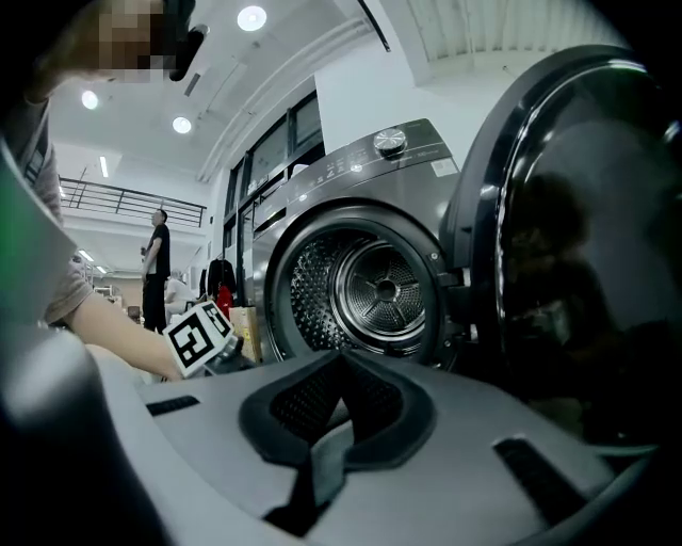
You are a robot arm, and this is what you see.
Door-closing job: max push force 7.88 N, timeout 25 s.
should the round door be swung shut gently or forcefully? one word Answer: Gently
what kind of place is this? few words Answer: Bright indoor space with white walls
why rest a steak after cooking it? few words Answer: So it keeps its juices
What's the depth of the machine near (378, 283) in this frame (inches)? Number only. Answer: 29.7
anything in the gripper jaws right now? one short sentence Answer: No, the gripper jaws look empty.
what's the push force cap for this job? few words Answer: 7.88 N
